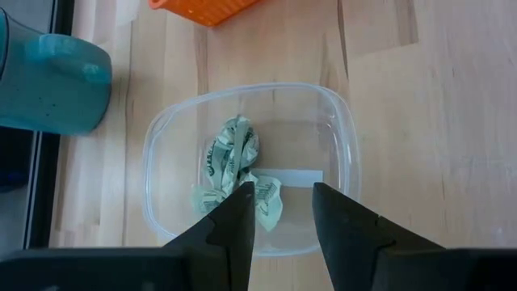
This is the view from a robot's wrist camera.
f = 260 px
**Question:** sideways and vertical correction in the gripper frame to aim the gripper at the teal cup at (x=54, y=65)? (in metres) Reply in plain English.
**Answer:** The sideways and vertical offset from the gripper's axis to the teal cup at (x=54, y=65) is 0.197 m to the left and 0.045 m up.

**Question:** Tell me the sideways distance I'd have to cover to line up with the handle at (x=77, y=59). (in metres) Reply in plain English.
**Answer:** Laterally, the handle at (x=77, y=59) lies away from the gripper tips by 0.177 m to the left.

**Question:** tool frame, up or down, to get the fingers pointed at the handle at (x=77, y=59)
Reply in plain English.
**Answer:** In gripper coordinates, pointing straight at the handle at (x=77, y=59) requires the gripper to move up.

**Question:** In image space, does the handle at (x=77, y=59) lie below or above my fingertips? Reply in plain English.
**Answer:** The handle at (x=77, y=59) appears above the fingertips in the picture.

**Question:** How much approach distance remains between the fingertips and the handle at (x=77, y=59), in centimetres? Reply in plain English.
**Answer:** In the pointing direction, the distance still to close between the jaws and the handle at (x=77, y=59) is 15.2 cm.

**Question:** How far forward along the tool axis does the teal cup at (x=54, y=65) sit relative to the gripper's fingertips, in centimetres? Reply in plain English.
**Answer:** The remaining forward travel before the fingers are even with the teal cup at (x=54, y=65) is 14.7 cm.

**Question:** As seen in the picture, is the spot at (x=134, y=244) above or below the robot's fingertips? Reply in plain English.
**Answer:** The spot at (x=134, y=244) appears below the robot's fingertips in the picture.

